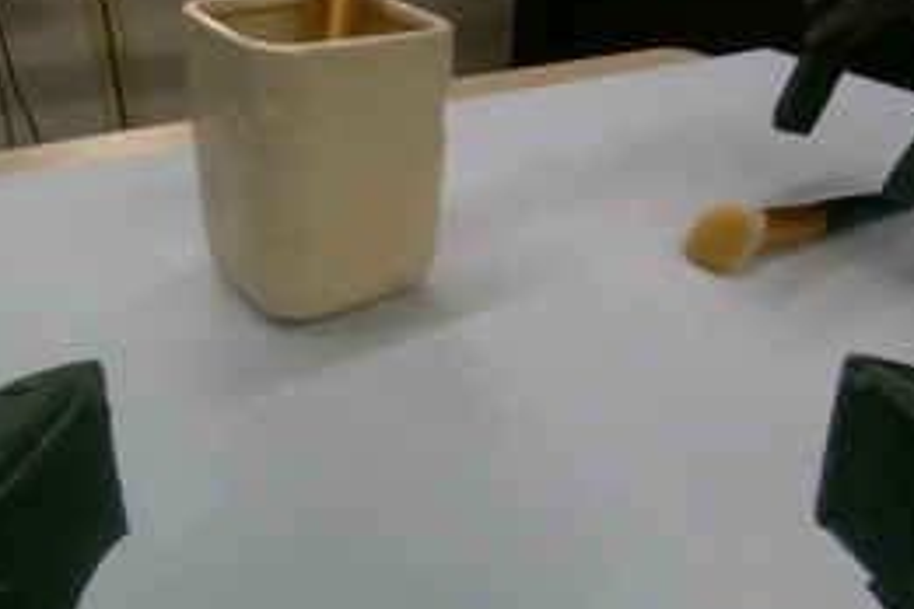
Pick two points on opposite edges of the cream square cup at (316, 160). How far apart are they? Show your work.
True size: about 10.1 cm
Opposite edges: (316, 43), (316, 316)
Apparent size = 316 - 43 = 273 px
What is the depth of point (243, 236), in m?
0.29
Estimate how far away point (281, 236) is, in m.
0.28
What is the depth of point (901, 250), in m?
0.38
